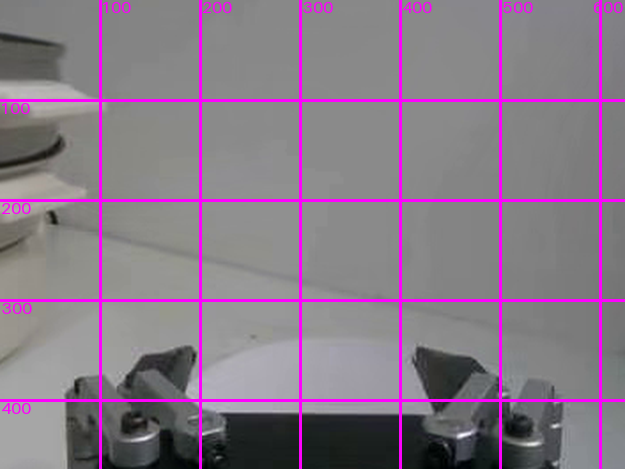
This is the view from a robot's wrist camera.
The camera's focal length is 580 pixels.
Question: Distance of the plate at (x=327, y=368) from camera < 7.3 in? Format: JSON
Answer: {"answer": false}

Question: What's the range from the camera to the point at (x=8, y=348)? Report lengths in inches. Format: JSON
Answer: {"answer_in": 15.6}

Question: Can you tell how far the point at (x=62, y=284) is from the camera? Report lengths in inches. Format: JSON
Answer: {"answer_in": 21.4}

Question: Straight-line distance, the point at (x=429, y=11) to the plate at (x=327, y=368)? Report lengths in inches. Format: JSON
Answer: {"answer_in": 13.6}

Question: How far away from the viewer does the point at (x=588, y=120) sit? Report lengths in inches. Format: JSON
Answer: {"answer_in": 21.6}

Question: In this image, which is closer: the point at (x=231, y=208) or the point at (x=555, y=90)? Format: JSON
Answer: {"answer": "point at (x=555, y=90)"}

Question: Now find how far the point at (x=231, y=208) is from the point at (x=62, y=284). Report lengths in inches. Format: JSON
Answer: {"answer_in": 7.7}

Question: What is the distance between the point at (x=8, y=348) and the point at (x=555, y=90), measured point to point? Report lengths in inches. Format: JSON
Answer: {"answer_in": 20.1}

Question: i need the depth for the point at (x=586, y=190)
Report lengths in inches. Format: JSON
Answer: {"answer_in": 22.3}

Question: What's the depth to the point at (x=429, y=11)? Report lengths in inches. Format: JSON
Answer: {"answer_in": 21.6}

